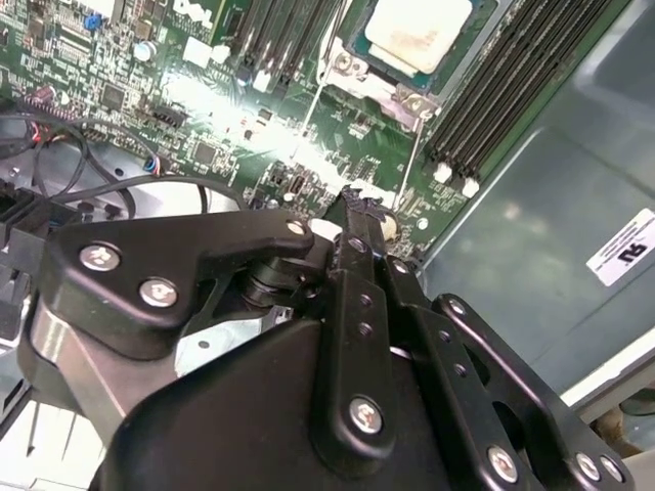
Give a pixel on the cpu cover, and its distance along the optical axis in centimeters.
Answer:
(382,94), 22.1 centimeters

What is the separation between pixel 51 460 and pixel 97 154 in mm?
427

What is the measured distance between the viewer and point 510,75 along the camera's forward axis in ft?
0.718

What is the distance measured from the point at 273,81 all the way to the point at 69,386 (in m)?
0.179

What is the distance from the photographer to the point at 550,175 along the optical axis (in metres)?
0.208

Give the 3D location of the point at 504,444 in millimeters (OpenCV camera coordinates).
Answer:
(31, 35, 70)

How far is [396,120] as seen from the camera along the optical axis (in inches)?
9.29

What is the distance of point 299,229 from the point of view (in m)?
0.116

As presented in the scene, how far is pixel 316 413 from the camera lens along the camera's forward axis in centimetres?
6.4

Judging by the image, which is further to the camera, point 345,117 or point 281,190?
point 281,190

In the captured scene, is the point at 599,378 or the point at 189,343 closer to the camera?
the point at 599,378

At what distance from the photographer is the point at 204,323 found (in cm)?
9.6

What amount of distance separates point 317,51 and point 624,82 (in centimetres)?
15.0

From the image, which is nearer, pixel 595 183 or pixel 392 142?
pixel 595 183

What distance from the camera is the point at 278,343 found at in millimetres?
77

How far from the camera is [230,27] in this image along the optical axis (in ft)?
0.633

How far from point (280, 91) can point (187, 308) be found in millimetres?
181

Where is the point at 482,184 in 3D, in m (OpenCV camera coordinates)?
(0.099, -0.037, 0.256)
